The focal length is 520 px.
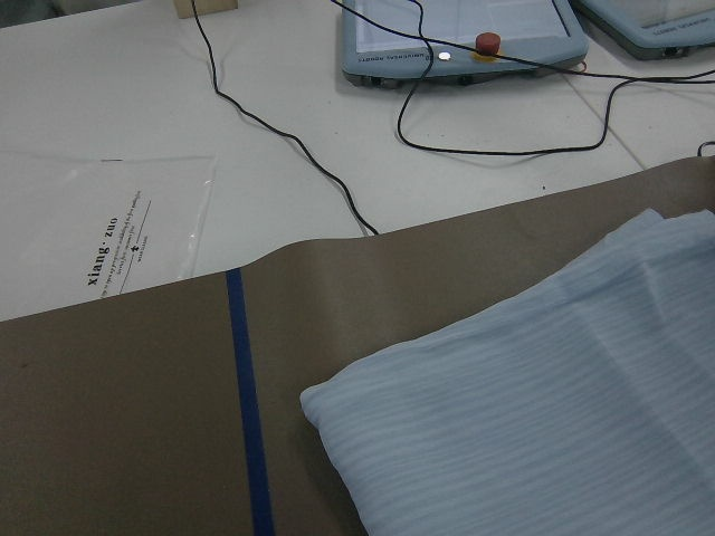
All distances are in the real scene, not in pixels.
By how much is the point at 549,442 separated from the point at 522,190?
314 millimetres

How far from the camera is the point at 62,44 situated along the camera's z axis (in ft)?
2.54

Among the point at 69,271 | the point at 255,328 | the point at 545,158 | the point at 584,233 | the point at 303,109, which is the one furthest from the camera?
the point at 303,109

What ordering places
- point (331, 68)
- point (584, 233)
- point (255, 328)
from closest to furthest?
point (255, 328)
point (584, 233)
point (331, 68)

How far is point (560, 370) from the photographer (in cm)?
29.2

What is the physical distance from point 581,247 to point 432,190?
0.21 meters

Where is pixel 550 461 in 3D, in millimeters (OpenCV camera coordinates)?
(98, 97, 265)

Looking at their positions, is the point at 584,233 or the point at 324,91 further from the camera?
the point at 324,91

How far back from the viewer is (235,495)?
26.5 centimetres

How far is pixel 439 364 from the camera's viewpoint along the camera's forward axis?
0.947 ft

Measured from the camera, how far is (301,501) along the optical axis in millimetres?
263

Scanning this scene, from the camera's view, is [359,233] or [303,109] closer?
[359,233]

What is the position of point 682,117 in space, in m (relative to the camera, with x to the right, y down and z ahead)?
(0.361, -0.171, 0.576)

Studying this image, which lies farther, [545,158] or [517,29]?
[517,29]

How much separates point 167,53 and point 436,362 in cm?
65.3

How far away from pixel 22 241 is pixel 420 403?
450 mm

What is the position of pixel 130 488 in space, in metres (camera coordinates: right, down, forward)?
(-0.119, 0.113, 0.270)

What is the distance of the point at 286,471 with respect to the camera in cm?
27.2

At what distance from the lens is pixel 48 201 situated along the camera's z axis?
21.79 inches

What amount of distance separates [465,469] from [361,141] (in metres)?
0.41

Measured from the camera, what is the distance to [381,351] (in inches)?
11.53

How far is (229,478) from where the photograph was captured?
0.27 meters

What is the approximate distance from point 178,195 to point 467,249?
1.113 feet
